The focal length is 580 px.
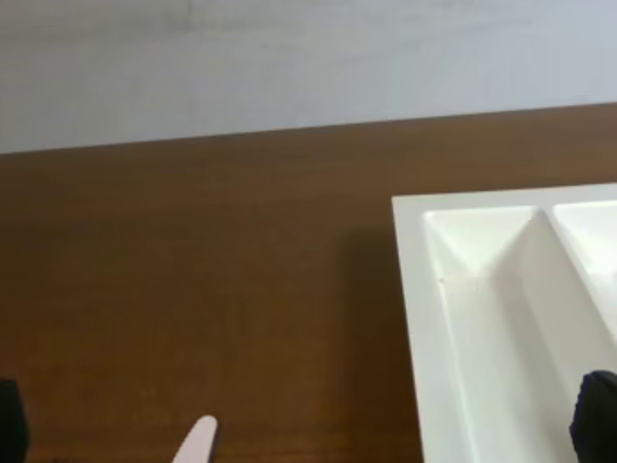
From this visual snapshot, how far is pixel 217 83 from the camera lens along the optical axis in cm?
59.4

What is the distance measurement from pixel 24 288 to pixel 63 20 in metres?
0.290

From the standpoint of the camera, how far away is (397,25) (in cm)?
55.9

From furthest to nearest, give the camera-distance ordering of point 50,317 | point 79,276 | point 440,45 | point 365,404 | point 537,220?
point 440,45
point 79,276
point 50,317
point 537,220
point 365,404

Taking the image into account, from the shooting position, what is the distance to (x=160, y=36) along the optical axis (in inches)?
22.43

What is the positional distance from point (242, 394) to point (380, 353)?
0.080 metres

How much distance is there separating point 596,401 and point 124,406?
0.918ft

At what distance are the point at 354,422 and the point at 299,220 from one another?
0.198 meters

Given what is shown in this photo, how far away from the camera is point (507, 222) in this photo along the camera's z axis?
1.199 ft

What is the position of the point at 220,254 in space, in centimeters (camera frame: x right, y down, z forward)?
(-6.5, 1.7, 43.3)

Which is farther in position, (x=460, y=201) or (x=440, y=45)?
(x=440, y=45)

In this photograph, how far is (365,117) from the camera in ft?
1.999

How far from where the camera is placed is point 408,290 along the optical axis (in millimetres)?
302

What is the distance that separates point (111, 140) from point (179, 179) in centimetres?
13.9

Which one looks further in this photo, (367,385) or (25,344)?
(25,344)

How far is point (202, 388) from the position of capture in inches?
12.83

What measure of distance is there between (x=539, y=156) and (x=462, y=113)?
11.8cm

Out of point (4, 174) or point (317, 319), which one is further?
point (4, 174)

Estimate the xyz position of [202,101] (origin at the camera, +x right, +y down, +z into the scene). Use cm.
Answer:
(-11.1, -13.8, 60.4)

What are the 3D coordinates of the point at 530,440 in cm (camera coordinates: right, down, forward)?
(10.6, 9.9, 28.2)

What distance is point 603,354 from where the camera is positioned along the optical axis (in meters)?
0.275

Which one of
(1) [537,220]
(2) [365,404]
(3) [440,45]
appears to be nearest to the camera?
(2) [365,404]

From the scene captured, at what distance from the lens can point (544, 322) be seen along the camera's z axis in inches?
13.22
